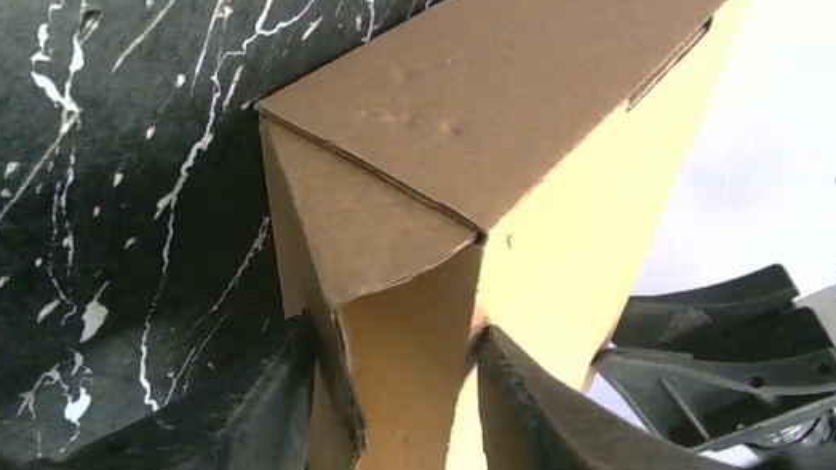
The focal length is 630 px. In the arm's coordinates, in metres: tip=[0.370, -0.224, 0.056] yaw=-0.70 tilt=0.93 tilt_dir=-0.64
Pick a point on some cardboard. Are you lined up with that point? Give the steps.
Cardboard: pixel (470, 171)
Spot straight below the gripper: (393, 334)
Gap right in the image ≈ 0.014 m
Gap up in the image ≈ 0.043 m
Image right, in the arm's axes = (cos(yaw), sin(yaw)) = (cos(-0.70), sin(-0.70)) = (0.765, -0.644)
Image up, in the arm's axes = (-sin(yaw), cos(yaw)) = (0.644, 0.765)
Move = gap right × image right + gap up × image up = 0.014 × (0.765, -0.644) + 0.043 × (0.644, 0.765) = (0.038, 0.024) m
Goal = tip + move = (0.370, -0.224) + (0.038, 0.024) = (0.408, -0.200) m
Length of the move = √(0.038² + 0.024²) = 0.045 m
Lined up (within 0.02 m)? 0.045 ≥ 0.02, so no
